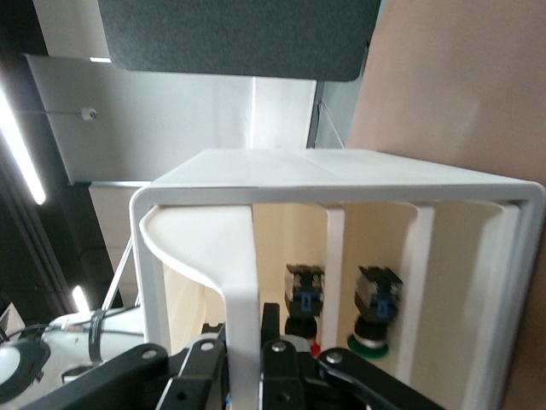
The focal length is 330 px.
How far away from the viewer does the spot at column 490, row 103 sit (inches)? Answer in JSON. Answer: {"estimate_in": 11.9}
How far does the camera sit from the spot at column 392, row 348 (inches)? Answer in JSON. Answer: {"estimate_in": 11.4}
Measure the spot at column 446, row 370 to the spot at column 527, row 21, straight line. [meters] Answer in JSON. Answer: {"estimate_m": 0.309}
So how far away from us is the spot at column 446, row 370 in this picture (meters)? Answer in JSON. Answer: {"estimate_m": 0.309}
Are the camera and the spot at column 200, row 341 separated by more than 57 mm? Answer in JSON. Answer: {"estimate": true}
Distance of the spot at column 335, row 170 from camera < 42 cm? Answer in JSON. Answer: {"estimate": true}
